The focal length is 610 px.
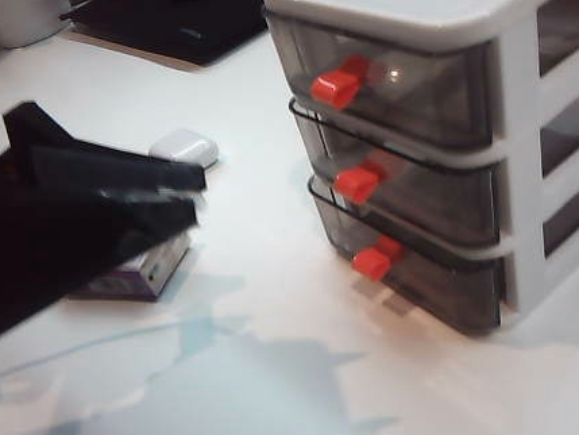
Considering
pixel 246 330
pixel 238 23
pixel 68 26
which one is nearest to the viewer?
pixel 246 330

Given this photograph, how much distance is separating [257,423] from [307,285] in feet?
0.312

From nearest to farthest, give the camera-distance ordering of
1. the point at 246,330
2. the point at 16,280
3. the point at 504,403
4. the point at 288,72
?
the point at 16,280 → the point at 504,403 → the point at 288,72 → the point at 246,330

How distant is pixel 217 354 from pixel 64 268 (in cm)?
13.7

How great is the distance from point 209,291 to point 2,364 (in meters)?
0.134

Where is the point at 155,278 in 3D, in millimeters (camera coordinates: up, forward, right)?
(-39, 394, -84)

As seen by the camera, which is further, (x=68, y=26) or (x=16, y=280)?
(x=68, y=26)

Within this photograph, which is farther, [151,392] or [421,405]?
[151,392]

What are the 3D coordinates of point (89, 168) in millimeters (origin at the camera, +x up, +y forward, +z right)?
(20, 266, -83)

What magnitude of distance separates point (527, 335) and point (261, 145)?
291mm

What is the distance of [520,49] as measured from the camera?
22.0 cm

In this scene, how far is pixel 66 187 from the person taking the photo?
0.881ft

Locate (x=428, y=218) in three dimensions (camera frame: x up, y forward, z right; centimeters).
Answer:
(0.0, 28.2, 6.5)

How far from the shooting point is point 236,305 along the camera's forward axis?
14.68 inches

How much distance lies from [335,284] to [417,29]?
180 millimetres

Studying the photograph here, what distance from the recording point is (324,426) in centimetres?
28.9

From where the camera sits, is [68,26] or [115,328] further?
[68,26]

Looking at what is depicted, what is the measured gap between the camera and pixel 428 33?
0.216 metres

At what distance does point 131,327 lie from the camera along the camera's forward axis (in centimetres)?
38.5

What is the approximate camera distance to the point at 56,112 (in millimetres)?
697

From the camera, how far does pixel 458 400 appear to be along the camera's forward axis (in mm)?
279

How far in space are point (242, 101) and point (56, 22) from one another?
1.592 ft

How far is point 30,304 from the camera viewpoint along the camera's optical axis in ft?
0.731
